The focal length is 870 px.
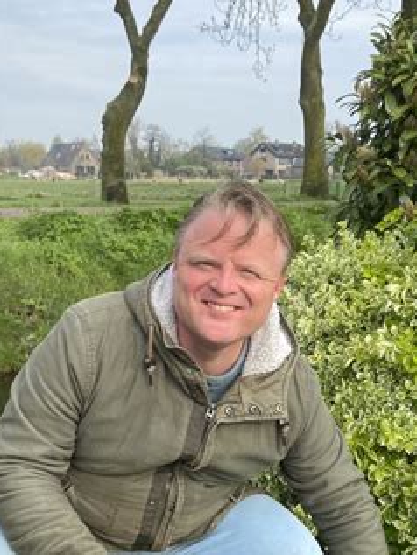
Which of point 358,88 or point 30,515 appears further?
point 358,88

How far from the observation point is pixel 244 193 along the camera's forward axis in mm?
2183

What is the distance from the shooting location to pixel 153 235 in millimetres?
11146

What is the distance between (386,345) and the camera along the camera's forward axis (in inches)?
111

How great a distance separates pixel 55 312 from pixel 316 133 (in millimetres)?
12056

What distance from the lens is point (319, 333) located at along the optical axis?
3.23 m

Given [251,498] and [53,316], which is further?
[53,316]

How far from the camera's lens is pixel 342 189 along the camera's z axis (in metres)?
4.79

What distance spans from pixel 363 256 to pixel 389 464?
982 mm

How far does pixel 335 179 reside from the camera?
4.80 m

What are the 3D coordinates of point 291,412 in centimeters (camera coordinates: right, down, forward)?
(23, 37, 232)

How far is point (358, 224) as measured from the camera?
4555 mm

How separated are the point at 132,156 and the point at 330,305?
30.7m

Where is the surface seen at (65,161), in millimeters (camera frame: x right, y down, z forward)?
(-7212, -5802, 44824)

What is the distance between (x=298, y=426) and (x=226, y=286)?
1.58ft

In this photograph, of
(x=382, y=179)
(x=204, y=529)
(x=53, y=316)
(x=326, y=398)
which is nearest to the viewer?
(x=204, y=529)

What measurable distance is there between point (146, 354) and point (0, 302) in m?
7.18

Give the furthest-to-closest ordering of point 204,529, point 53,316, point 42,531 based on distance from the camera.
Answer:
point 53,316
point 204,529
point 42,531

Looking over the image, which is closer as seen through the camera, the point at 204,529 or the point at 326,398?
the point at 204,529

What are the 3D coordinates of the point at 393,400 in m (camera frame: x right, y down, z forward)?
(0.61, 0.40, 2.80)

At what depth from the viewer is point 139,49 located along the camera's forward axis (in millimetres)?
17586

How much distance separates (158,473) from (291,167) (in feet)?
78.9

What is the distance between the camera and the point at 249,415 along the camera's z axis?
2236 millimetres
